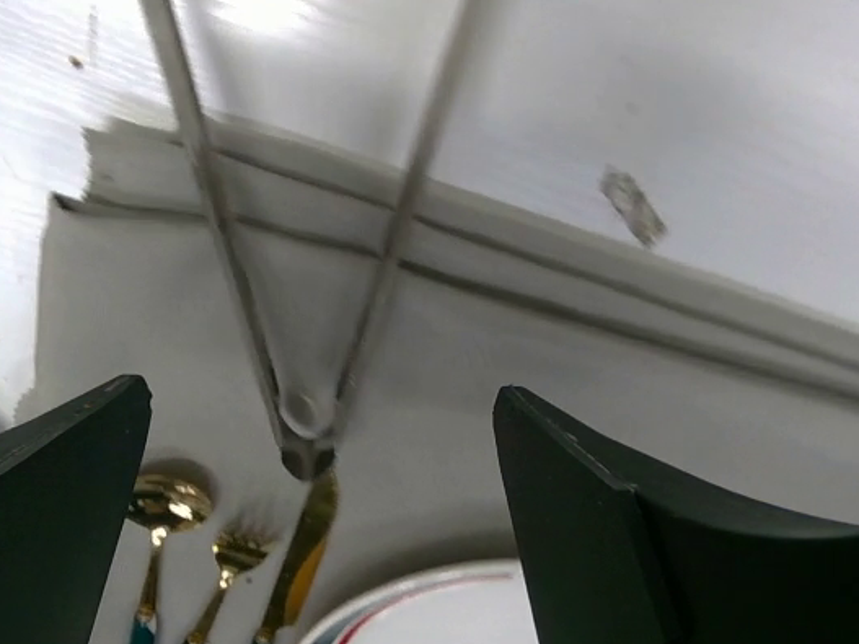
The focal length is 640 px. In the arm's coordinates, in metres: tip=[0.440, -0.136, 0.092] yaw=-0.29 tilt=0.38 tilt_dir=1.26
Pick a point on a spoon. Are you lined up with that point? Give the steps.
Spoon: at (168, 504)
Going straight down, the gripper lands at: (325, 282)
Offset right in the image ~ -0.066 m
Offset up in the image ~ -0.105 m
Image right, in the arm's axes = (cos(yaw), sin(yaw)) = (cos(-0.29), sin(-0.29)) = (0.958, -0.286)
Image up, in the arm's axes = (-sin(yaw), cos(yaw)) = (0.286, 0.958)
Move = offset right * image right + offset up * image up = -0.066 * (0.958, -0.286) + (-0.105) * (0.286, 0.958) = (-0.093, -0.082) m
Goal = tip + move = (0.440, -0.136) + (-0.093, -0.082) = (0.347, -0.218) m
Distance to move = sqrt((-0.093)**2 + (-0.082)**2) = 0.124 m
Lined up (within 0.02 m)? 0.124 >= 0.02, so no
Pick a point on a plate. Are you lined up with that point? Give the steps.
Plate: at (444, 638)
Going straight down, the gripper lands at: (325, 282)
Offset right in the image ~ 0.054 m
Offset up in the image ~ -0.194 m
Image right, in the arm's axes = (cos(yaw), sin(yaw)) = (cos(-0.29), sin(-0.29)) = (0.958, -0.286)
Image up, in the arm's axes = (-sin(yaw), cos(yaw)) = (0.286, 0.958)
Move = offset right * image right + offset up * image up = 0.054 * (0.958, -0.286) + (-0.194) * (0.286, 0.958) = (-0.004, -0.201) m
Goal = tip + move = (0.440, -0.136) + (-0.004, -0.201) = (0.436, -0.337) m
Distance to move = sqrt((-0.004)**2 + (-0.201)**2) = 0.201 m
Lined up (within 0.02 m)? 0.201 >= 0.02, so no
